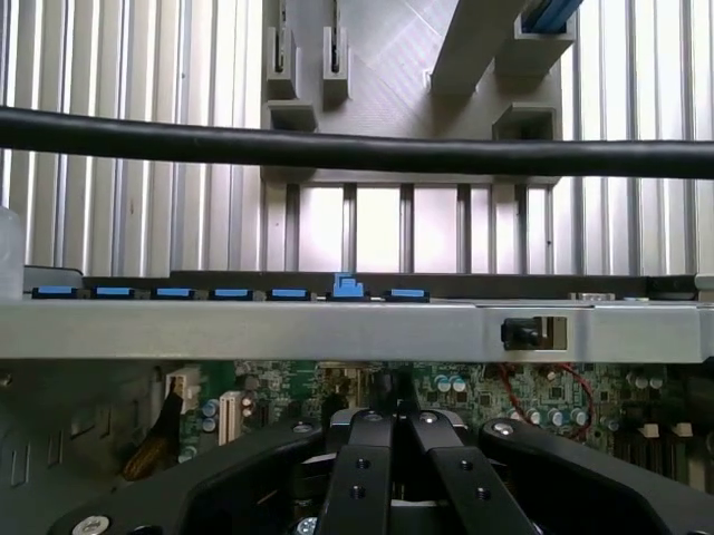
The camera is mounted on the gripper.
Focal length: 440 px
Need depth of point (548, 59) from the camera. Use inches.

11.2 in.

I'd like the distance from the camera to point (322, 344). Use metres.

0.127 m.

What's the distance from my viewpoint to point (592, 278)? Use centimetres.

28.3 cm.

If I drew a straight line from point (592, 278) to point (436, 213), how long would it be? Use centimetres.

10.9 cm.

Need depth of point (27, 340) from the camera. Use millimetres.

126 mm.

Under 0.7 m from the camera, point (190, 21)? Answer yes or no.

Yes.

